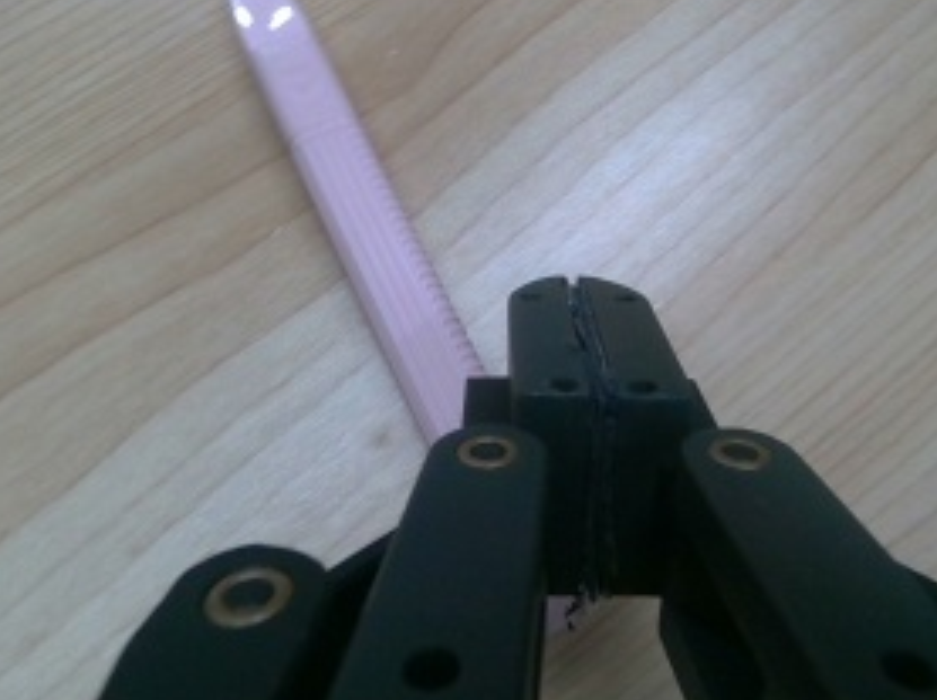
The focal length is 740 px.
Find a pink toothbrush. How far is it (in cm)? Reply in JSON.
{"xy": [421, 336], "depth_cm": 10.5}
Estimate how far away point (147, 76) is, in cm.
12.9
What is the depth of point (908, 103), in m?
0.135
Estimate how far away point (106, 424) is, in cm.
11.1
